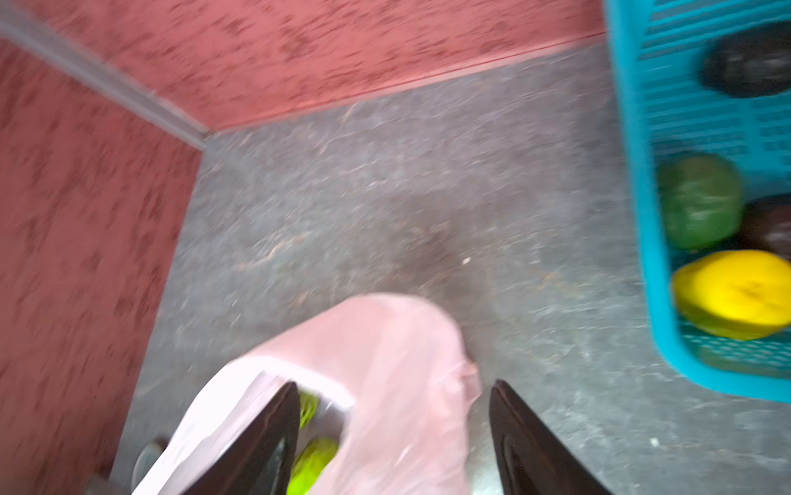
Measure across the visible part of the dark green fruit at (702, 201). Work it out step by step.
Physical size ≈ 8.0 cm
Edge pixels: (696, 151), (708, 247)
Size in pixels = √((708 − 696)² + (247 − 151)²) = 97 px
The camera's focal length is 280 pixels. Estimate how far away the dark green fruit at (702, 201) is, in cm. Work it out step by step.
Distance from the camera = focal length × physical size ÷ size in pixels = 280 × 8.0 ÷ 97 = 23.1 cm
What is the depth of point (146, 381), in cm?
56.3
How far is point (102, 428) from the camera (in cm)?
57.8
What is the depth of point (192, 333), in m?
0.543
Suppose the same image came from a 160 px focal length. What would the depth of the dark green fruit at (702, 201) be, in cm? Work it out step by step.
Distance from the camera = focal length × physical size ÷ size in pixels = 160 × 8.0 ÷ 97 = 13.2 cm
